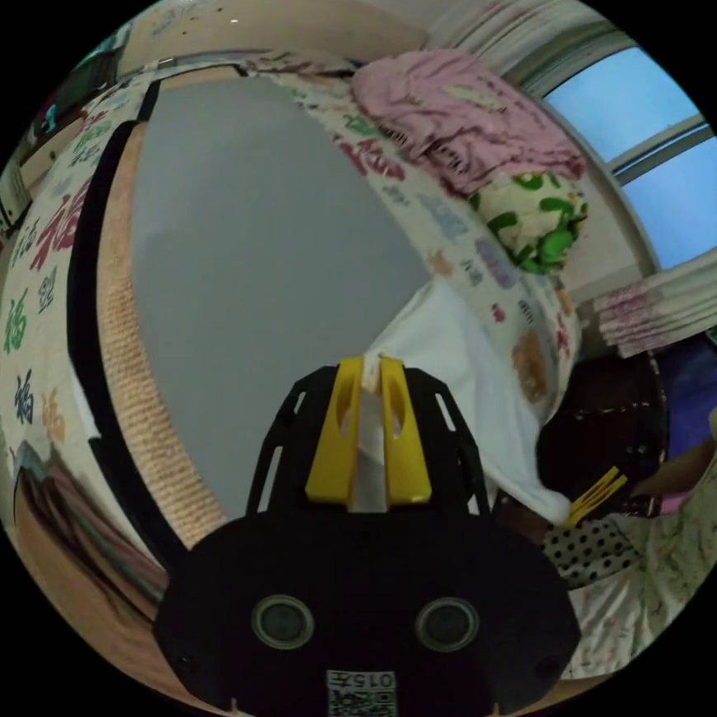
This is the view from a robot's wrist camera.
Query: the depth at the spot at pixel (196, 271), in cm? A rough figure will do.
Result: 29 centimeters
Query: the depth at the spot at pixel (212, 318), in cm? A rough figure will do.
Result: 29 centimeters
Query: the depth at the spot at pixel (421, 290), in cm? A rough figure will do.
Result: 46 centimeters
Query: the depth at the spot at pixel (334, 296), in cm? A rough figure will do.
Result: 38 centimeters
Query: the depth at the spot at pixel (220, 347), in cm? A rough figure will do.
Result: 29 centimeters
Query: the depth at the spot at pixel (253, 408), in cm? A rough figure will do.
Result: 29 centimeters
